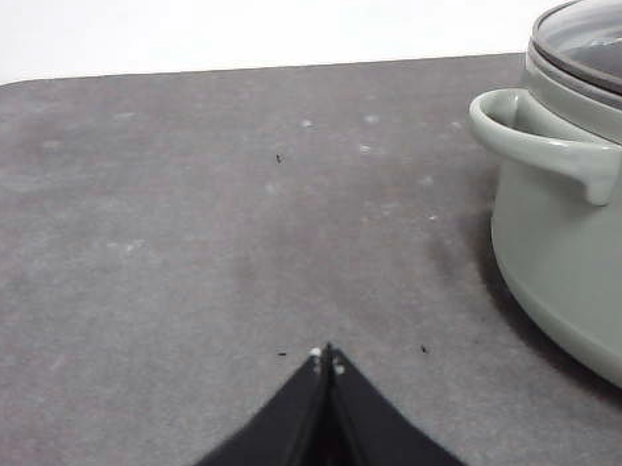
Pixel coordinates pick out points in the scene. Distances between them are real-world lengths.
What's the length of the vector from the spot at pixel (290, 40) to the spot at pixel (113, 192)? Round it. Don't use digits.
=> Fifteen inches.
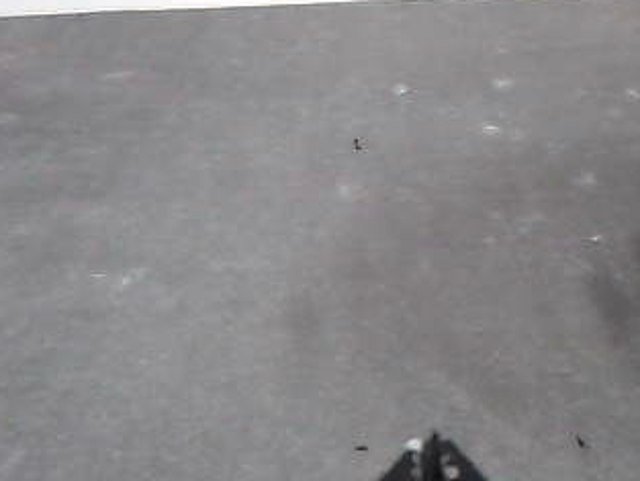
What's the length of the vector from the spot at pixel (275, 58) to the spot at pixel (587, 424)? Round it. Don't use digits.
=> Sixteen inches.
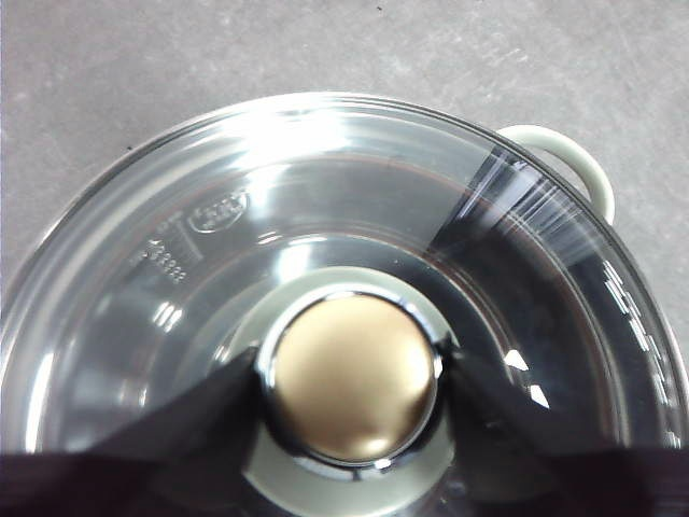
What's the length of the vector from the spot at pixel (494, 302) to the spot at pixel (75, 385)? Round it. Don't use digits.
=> Seven inches.
